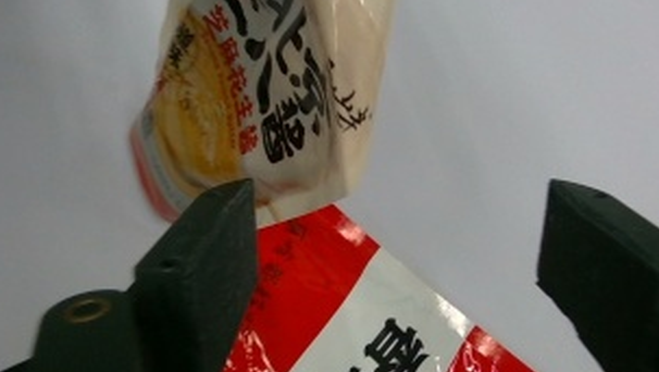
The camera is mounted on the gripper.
How far away from the viewer does the point at (579, 135) sit?
Answer:
Depth: 27.0 cm.
At what distance from the camera does the point at (540, 314) appear?
Answer:
Roughly 22.8 cm.
Which is nearer in depth, the point at (649, 48) or the point at (77, 157)?
Answer:
the point at (77, 157)
Which has the larger distance to the camera, the point at (53, 96) or the point at (38, 296)?
Answer:
It would be the point at (53, 96).
how far away is the point at (620, 27) from the camera in this shot
Answer:
The depth is 30.8 cm.
